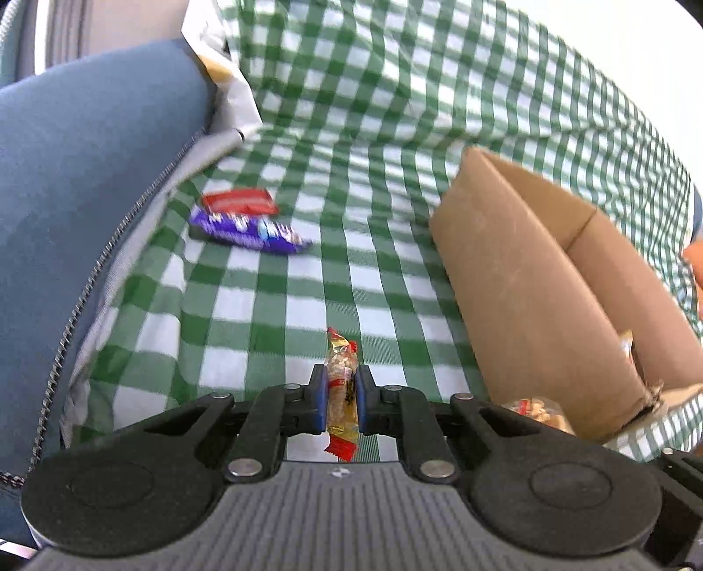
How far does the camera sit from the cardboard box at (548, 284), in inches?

8.3 inches

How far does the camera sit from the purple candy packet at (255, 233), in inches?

11.4 inches

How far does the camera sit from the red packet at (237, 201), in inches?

13.0 inches

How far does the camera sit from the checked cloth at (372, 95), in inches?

19.1 inches

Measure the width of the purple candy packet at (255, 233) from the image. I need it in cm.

3.0 centimeters

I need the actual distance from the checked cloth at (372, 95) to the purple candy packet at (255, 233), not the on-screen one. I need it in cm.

36.7 centimeters

